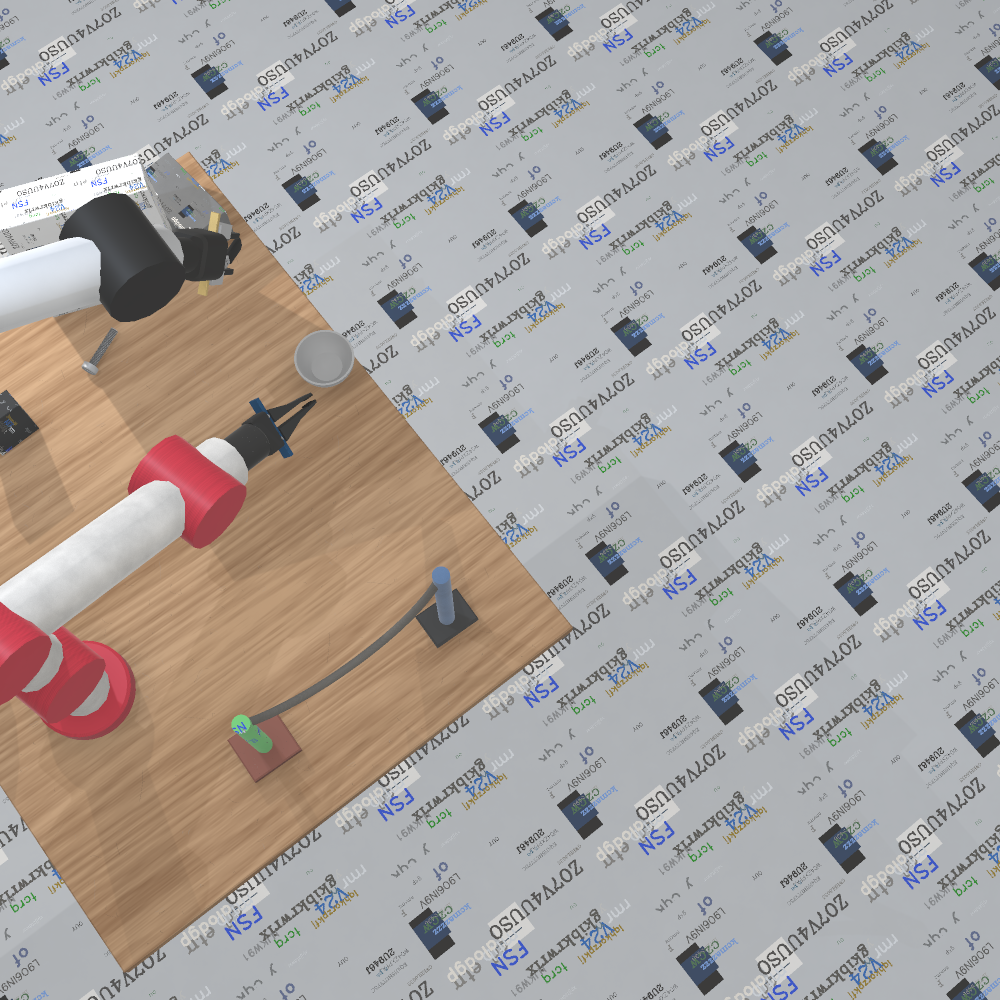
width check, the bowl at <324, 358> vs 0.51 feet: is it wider No
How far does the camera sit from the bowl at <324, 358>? It's 6.7 feet away.
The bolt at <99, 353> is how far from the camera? Its depth is about 6.6 feet.
